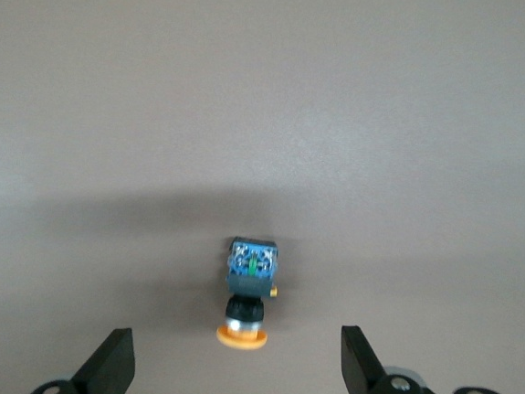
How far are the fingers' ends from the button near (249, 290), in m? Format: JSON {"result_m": 0.093}
